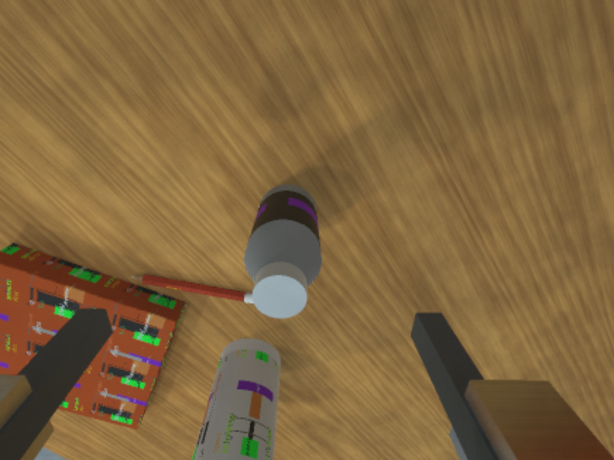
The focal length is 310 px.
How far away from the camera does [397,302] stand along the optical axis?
1.046 ft

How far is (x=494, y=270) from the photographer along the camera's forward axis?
11.89 inches

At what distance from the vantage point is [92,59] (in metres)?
0.213

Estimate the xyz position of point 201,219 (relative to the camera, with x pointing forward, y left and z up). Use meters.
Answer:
(0.272, 0.095, 0.009)

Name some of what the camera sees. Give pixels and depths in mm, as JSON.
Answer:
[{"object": "bottle", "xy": [284, 251], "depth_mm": 177}, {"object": "pencil", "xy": [195, 288], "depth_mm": 295}, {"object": "box", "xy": [50, 299], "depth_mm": 273}]

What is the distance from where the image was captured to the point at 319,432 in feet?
1.388

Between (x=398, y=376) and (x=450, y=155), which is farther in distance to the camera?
(x=398, y=376)

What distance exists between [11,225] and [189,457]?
0.403 metres

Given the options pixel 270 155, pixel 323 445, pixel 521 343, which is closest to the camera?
pixel 270 155

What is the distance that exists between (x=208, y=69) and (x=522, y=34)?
0.215 m

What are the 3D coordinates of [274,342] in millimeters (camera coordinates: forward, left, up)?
(343, 37, -126)

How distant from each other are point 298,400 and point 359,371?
0.298ft

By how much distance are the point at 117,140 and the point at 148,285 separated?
14.4cm

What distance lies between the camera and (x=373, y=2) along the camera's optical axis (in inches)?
8.01

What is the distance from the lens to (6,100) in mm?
224

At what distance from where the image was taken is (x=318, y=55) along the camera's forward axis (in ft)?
0.710

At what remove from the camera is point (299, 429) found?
16.52 inches
